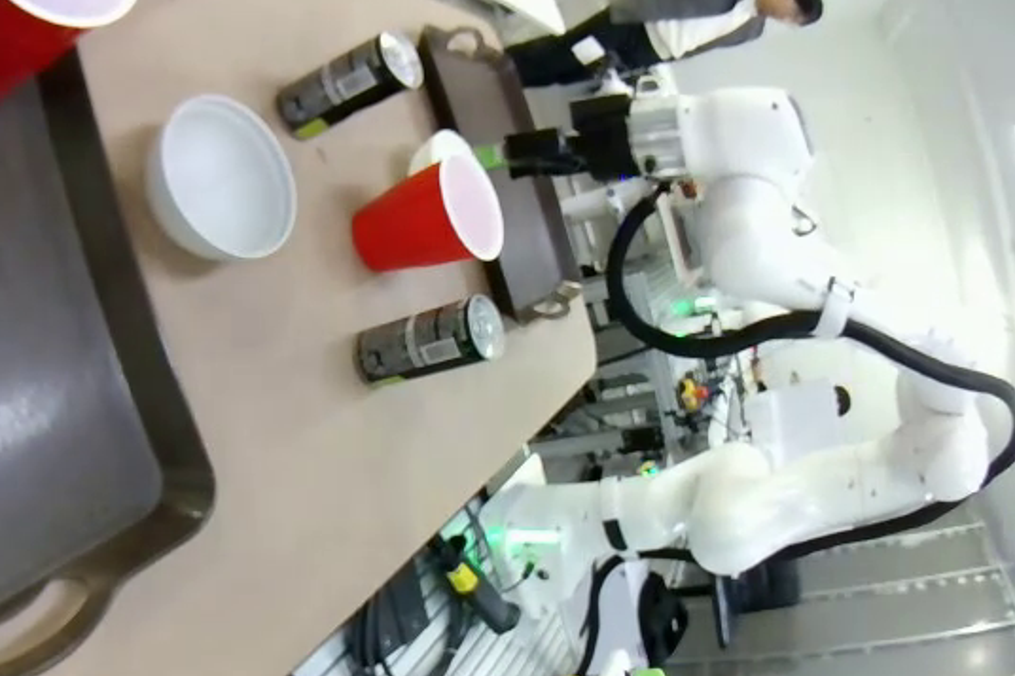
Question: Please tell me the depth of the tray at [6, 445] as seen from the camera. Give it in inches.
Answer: 12.0 in or so.

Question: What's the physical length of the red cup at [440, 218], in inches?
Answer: That's around 5.1 in.

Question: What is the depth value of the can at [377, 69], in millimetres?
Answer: Looks like 462 mm.

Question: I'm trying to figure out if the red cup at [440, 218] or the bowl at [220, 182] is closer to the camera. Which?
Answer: The bowl is closest.

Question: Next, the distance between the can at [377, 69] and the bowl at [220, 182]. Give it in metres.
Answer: Somewhere around 0.146 m.

